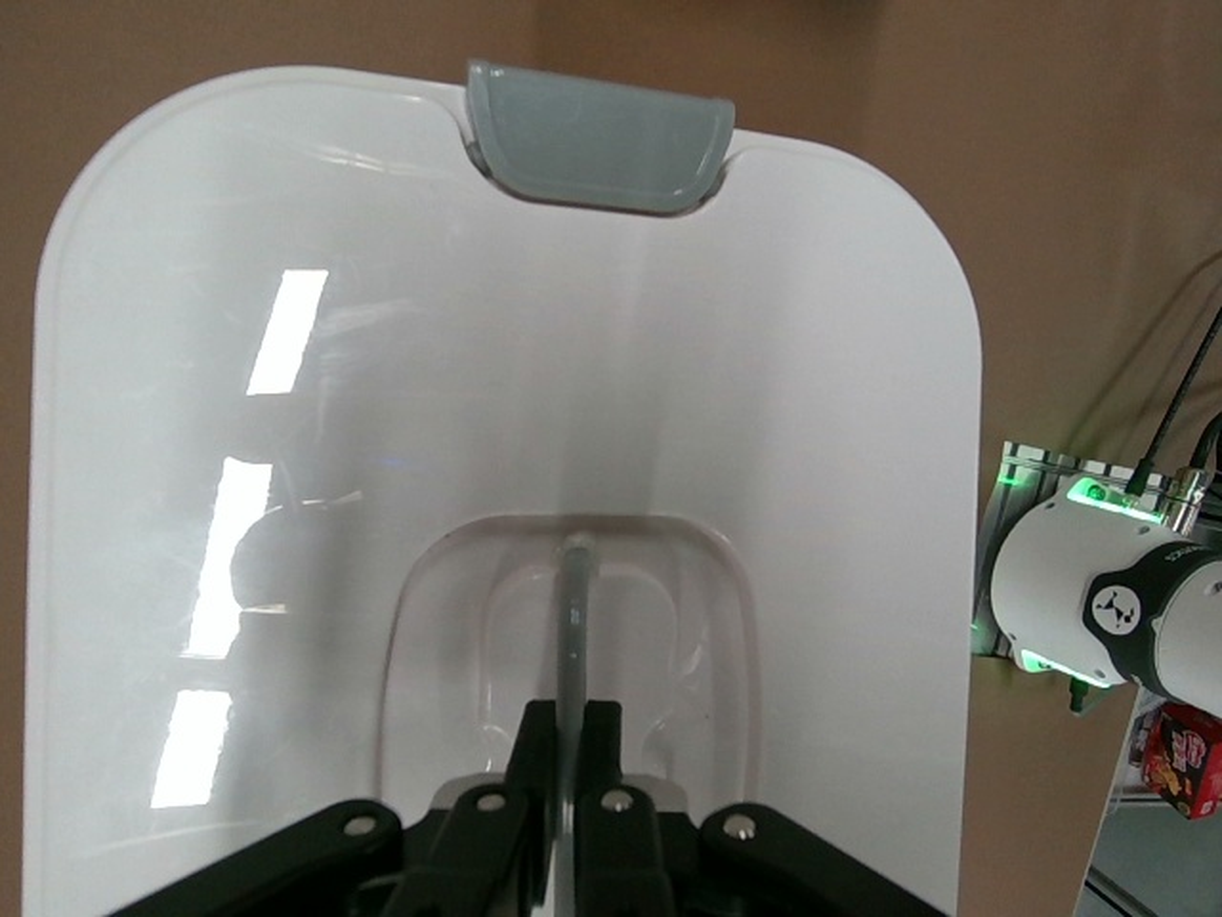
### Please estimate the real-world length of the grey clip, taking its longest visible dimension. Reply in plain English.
Roughly 0.058 m at its longest.

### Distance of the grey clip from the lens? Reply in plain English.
That's 0.168 m.

